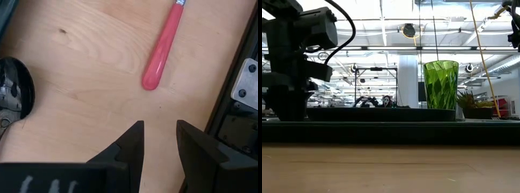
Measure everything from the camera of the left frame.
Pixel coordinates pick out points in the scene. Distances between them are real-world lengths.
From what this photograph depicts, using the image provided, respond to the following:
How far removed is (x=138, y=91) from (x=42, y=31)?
108mm

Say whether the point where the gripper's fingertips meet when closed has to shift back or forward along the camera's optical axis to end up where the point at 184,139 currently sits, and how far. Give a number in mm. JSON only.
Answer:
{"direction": "back", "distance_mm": 22}

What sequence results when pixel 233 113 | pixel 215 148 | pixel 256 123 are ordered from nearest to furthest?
pixel 215 148 < pixel 256 123 < pixel 233 113

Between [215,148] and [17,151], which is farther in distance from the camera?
[17,151]

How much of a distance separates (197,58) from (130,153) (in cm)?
15.9

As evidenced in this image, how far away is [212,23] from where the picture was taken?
0.609 ft

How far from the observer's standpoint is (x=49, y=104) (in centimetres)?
17.8

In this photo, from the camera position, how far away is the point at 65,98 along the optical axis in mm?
179

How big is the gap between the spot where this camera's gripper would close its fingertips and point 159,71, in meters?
0.086

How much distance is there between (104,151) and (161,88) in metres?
0.134

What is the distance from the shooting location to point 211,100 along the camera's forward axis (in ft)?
0.648

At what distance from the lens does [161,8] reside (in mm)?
179

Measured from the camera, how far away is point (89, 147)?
0.612 ft

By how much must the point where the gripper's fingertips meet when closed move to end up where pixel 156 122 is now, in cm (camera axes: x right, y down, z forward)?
(1.2, 1.0, 8.4)

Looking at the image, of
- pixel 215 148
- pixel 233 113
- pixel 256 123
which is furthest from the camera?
pixel 233 113

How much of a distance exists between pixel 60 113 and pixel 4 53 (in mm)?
74

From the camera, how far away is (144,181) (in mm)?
198

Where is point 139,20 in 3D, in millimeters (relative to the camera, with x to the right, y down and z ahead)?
(11, -79, 178)

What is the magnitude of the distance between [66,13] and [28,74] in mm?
69

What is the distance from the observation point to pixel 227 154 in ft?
0.198

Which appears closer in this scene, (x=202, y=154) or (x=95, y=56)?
(x=202, y=154)

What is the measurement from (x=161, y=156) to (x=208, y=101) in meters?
0.085

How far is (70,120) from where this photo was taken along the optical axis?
0.597 feet

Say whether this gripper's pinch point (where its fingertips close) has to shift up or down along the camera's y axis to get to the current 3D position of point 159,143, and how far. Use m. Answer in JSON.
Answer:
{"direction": "down", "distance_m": 0.035}

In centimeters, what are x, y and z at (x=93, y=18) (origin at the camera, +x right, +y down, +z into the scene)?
(-3.5, -7.7, 17.4)

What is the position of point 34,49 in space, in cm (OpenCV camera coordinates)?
(-8.9, -4.4, 17.1)

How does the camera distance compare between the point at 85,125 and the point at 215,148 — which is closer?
the point at 215,148
